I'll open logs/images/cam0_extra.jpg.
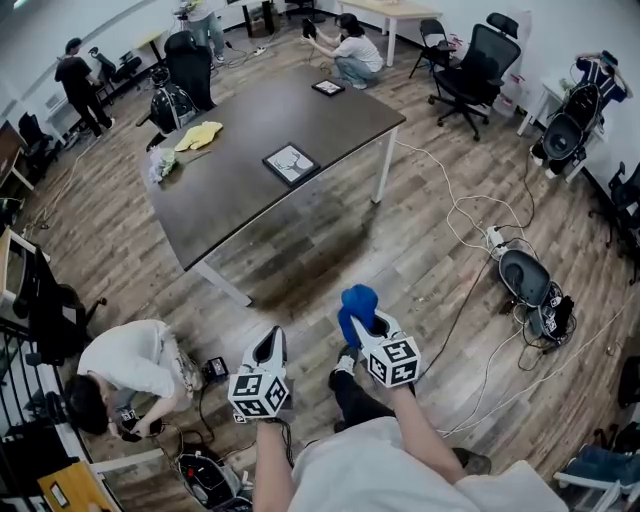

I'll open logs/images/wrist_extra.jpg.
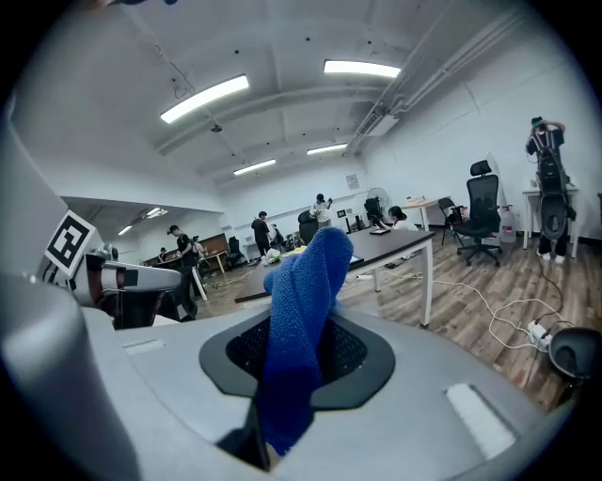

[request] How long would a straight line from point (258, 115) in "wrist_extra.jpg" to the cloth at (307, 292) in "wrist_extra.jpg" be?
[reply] Best guess: 11.8 feet.
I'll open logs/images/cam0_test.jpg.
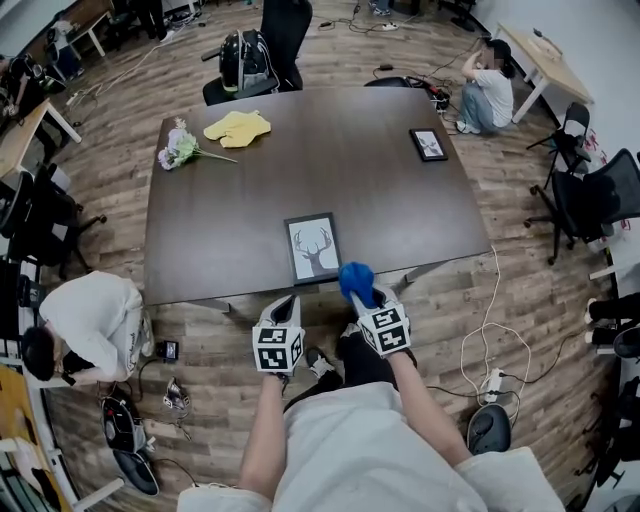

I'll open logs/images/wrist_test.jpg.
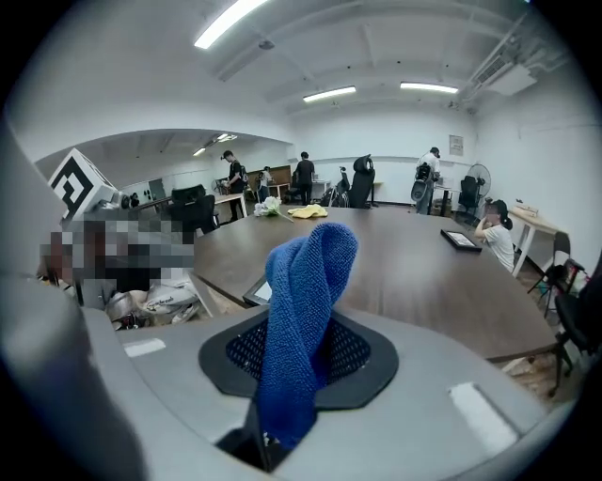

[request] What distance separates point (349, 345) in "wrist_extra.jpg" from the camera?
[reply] The camera is 0.2 feet from point (349, 345) in "wrist_extra.jpg".
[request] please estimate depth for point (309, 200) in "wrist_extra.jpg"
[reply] Looks like 16.6 feet.
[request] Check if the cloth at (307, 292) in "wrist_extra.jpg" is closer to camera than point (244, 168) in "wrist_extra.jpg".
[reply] yes
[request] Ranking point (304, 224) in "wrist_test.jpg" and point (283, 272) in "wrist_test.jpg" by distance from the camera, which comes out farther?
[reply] I'd go with point (304, 224) in "wrist_test.jpg".
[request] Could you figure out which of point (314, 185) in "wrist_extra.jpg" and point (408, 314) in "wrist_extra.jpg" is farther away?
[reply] Point (314, 185) in "wrist_extra.jpg" is farther.
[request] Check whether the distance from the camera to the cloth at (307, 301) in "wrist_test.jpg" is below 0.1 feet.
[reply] no
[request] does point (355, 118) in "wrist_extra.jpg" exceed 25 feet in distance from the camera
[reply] no
